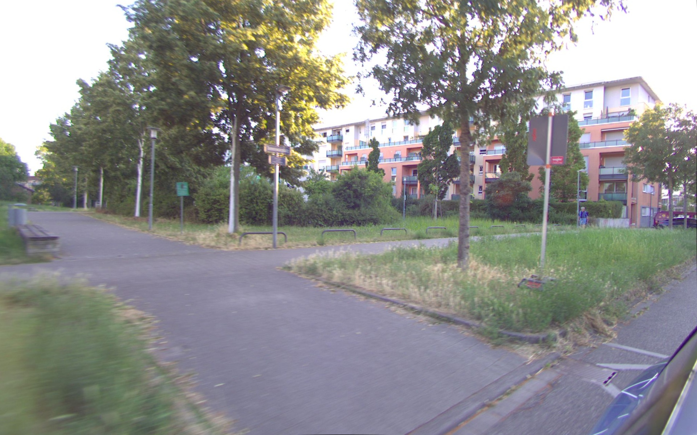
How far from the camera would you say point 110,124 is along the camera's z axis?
21.7 meters

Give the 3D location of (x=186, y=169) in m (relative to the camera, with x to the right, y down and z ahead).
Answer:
(-8.92, -2.43, 20.45)

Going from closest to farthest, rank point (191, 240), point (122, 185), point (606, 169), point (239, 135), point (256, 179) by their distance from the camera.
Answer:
point (191, 240)
point (239, 135)
point (256, 179)
point (122, 185)
point (606, 169)

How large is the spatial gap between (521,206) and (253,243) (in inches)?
1292

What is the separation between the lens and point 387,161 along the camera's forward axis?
193 feet

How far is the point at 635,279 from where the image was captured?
7157 mm

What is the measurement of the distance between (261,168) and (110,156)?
1342 centimetres

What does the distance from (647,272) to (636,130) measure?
2208 cm

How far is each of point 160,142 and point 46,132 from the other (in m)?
20.6

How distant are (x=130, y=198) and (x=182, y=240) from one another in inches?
748

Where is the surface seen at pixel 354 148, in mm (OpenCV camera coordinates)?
(1905, -11262, 64801)

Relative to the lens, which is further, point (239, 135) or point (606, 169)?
point (606, 169)

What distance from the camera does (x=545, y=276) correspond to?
270 inches

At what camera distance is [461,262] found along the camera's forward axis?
23.7 ft

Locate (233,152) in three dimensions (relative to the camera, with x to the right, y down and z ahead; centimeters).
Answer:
(-377, -199, 1229)

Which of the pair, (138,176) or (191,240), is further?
(138,176)

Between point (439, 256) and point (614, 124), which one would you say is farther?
point (614, 124)

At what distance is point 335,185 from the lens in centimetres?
2135

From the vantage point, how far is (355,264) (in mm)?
7592

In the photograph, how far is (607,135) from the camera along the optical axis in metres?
42.5

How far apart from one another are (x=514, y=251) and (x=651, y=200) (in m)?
48.8

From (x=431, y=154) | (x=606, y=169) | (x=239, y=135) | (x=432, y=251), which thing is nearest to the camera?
(x=432, y=251)

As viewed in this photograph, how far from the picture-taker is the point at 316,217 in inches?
791
